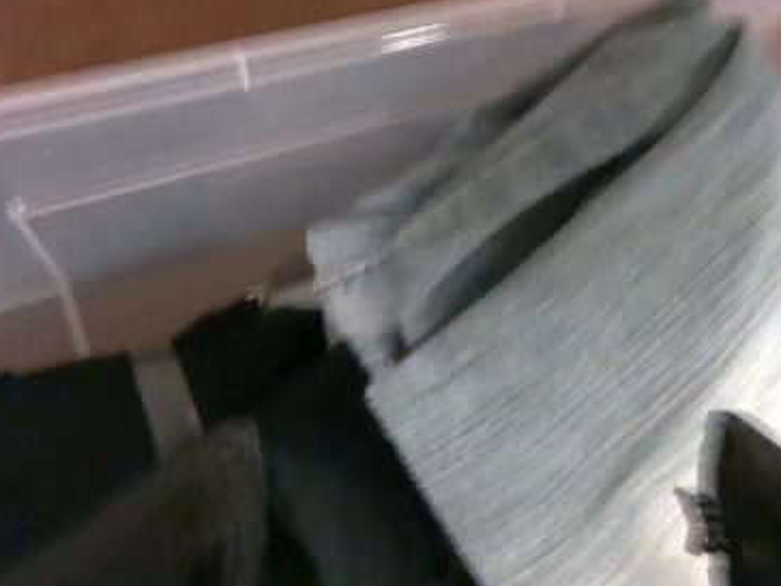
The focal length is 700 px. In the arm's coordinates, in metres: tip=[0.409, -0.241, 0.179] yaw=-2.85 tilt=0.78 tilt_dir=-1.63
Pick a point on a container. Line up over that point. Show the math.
Container: pixel (35, 217)
Spot straight below the gripper: (385, 429)
Error right in the image ≈ -0.086 m
Error up in the image ≈ 0.050 m
Image right, in the arm's axes = (cos(yaw), sin(yaw)) = (cos(-2.85), sin(-2.85)) = (-0.958, -0.287)
Image up, in the arm's axes = (-sin(yaw), cos(yaw)) = (0.287, -0.958)
Move = error right × image right + error up × image up = -0.086 × (-0.958, -0.287) + 0.050 × (0.287, -0.958) = (0.097, -0.023) m
Goal = tip + move = (0.409, -0.241) + (0.097, -0.023) = (0.506, -0.264) m
Length of the move = √(0.097² + (-0.023)²) = 0.100 m
Lined up already (within 0.02 m)? 0.100 ≥ 0.02, so no
